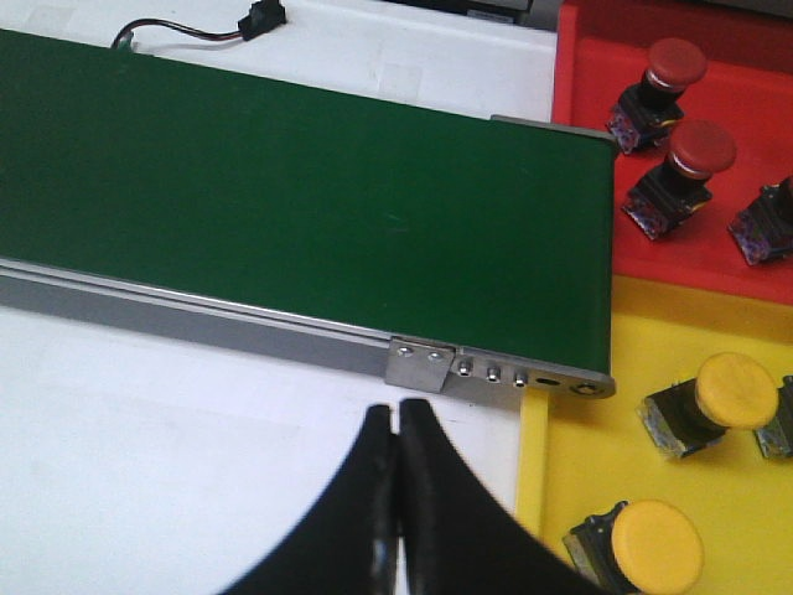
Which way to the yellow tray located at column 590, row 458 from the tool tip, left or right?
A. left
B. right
B

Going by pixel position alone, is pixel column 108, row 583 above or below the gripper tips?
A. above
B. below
B

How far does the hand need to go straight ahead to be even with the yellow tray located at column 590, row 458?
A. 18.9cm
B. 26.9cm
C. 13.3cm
A

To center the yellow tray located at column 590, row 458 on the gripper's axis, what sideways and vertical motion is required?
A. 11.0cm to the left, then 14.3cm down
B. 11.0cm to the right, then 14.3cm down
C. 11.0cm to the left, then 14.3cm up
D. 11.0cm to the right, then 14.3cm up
B

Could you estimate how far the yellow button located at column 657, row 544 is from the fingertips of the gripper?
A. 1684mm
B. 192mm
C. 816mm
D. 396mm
B

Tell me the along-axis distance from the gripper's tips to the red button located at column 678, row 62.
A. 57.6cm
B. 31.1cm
B

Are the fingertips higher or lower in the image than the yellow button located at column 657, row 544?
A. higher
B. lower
A

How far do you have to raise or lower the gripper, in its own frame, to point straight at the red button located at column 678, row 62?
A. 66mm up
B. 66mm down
A

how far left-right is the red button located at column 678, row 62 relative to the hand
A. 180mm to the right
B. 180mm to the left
A

